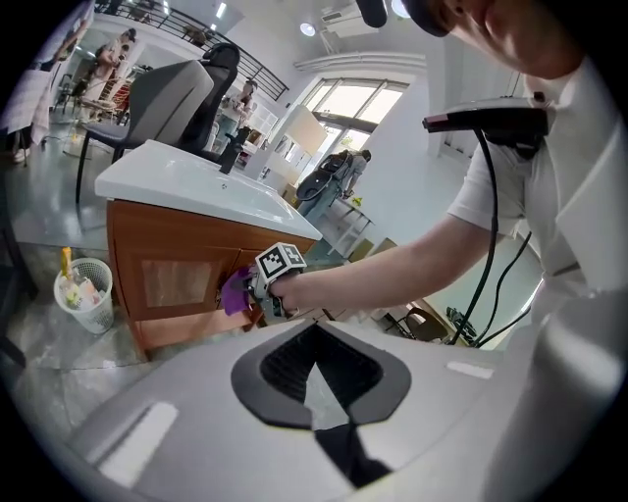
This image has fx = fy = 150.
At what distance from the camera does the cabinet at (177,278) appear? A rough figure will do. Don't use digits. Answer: Twenty-nine centimetres
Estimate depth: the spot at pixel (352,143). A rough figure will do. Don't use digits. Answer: Three hundred thirty-one centimetres
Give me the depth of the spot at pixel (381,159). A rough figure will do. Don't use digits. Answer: Two hundred fifty-eight centimetres
